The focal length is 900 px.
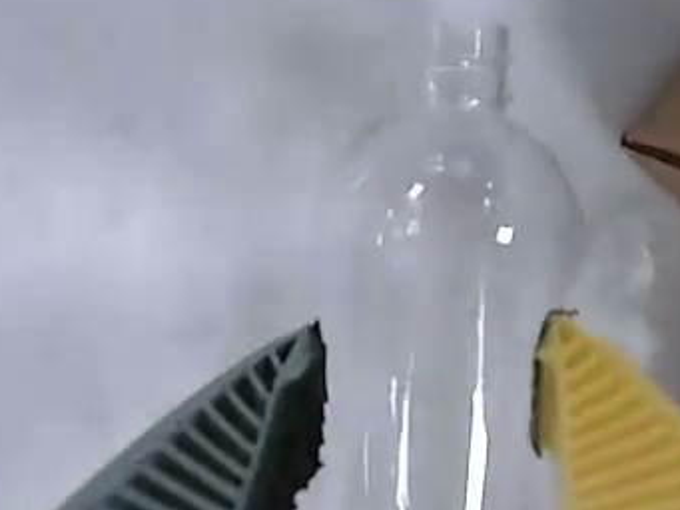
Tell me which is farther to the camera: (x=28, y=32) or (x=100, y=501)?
(x=28, y=32)

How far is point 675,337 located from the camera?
18.2 centimetres

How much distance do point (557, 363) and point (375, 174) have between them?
59mm

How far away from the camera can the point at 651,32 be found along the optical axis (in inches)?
6.34

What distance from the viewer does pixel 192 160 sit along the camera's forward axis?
0.527ft

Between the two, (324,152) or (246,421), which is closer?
(246,421)

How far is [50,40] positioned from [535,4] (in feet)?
0.28

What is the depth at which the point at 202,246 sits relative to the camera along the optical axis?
0.541 feet

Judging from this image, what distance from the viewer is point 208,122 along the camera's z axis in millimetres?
159

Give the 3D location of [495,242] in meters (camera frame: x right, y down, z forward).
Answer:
(0.029, -0.002, 0.168)

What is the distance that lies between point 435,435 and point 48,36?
9.9 cm

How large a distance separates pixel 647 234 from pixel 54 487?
0.12 m

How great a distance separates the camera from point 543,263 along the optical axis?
0.561ft

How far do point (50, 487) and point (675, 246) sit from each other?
12.8 cm

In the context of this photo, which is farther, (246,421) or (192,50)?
(192,50)

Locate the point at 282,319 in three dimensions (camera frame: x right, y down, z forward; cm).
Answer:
(-1.1, 1.2, 17.0)

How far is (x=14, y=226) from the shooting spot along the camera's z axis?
161 millimetres

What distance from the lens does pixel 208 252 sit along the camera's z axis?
0.17 metres

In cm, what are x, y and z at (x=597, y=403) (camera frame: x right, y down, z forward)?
(3.0, 1.8, 10.7)

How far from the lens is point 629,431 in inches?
4.00

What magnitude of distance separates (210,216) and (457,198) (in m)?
0.04
